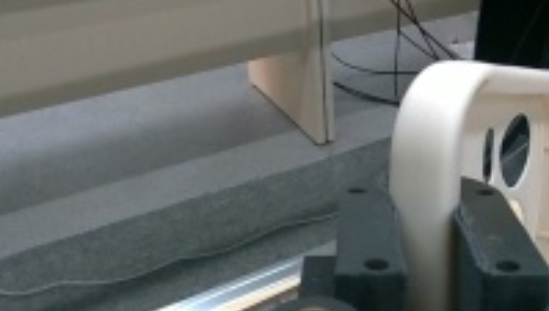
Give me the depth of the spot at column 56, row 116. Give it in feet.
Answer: 7.4 feet.
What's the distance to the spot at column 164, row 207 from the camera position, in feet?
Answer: 5.6 feet.
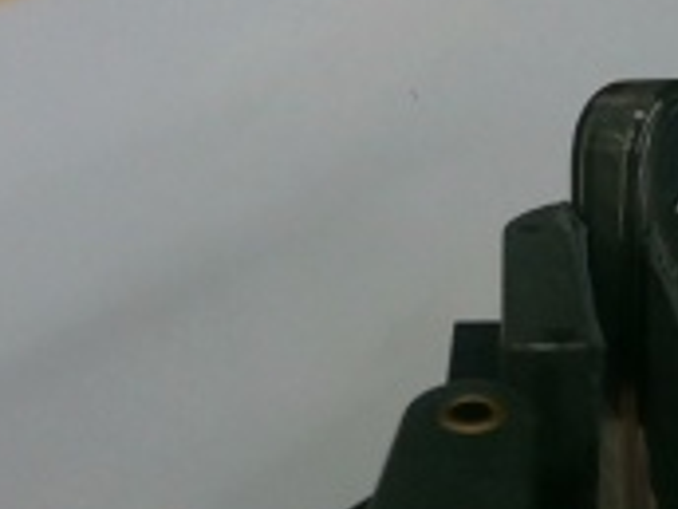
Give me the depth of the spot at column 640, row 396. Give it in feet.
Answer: 0.3 feet.
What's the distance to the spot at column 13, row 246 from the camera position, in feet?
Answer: 1.0 feet.
